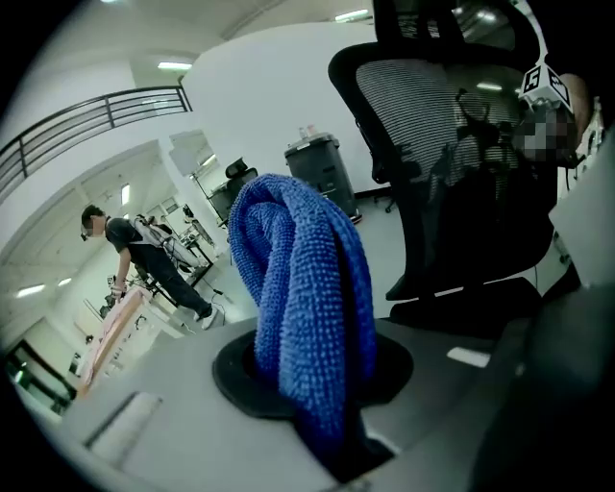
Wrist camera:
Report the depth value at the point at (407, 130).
Maybe 0.5 feet.

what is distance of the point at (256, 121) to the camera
Around 6.0 feet.

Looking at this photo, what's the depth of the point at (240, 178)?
The depth is 5.1 feet.

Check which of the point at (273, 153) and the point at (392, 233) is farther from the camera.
The point at (273, 153) is deeper.

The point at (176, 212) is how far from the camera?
I'd estimate 12.3 feet.

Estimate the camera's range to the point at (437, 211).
Approximately 0.6 feet.

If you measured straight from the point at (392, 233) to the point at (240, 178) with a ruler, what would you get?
Roughly 5.9 feet in a straight line.

